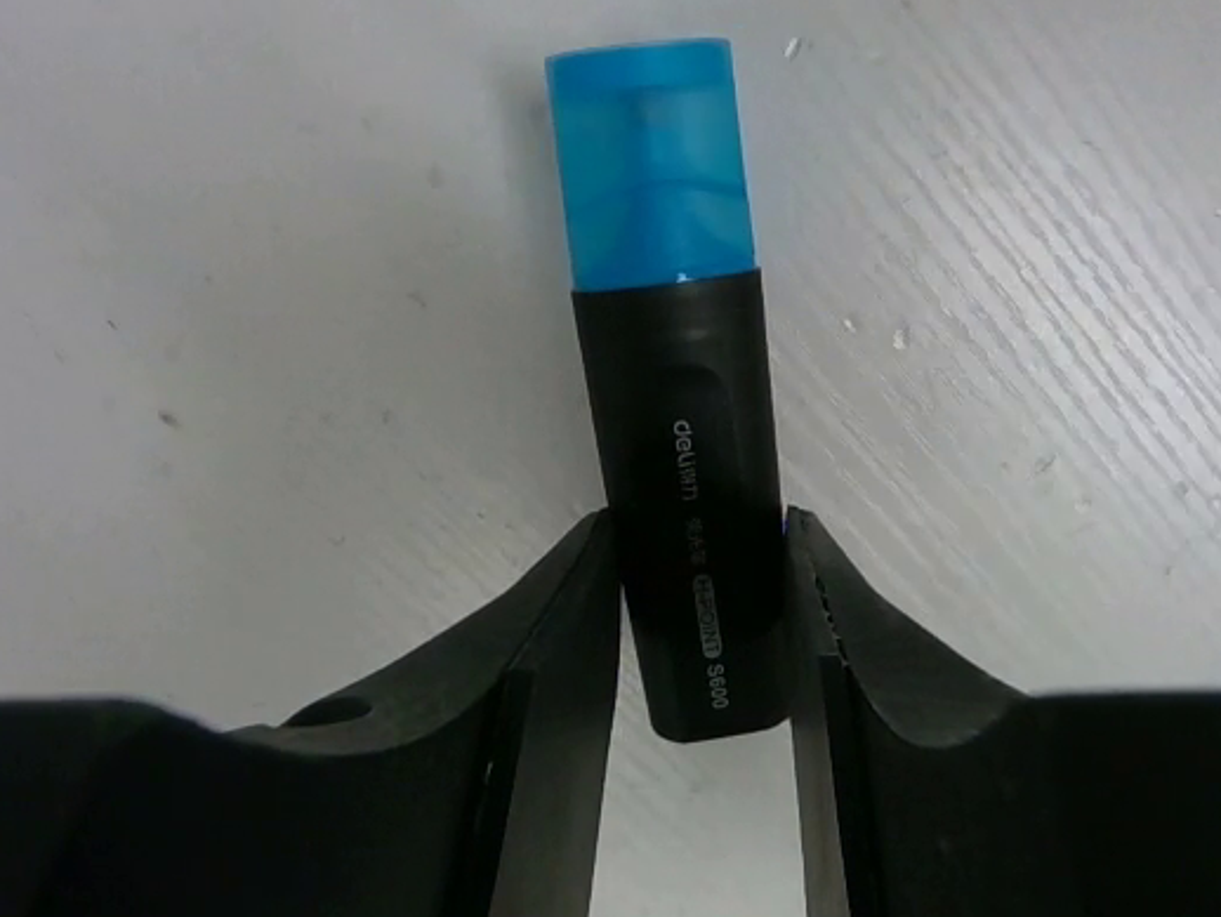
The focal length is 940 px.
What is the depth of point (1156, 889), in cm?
2.9
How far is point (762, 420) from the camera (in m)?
0.14
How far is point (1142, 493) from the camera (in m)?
0.17
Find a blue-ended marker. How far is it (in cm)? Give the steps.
Position in the image: (668, 300)
Endpoints: (639, 47), (717, 735)
Apparent size = √((717 − 639)² + (735 − 47)²) = 692 px
Physical size ≈ 10.0 cm
Depth = focal length × physical size / apparent size = 940 × 10.0 / 692 = 13.6 cm
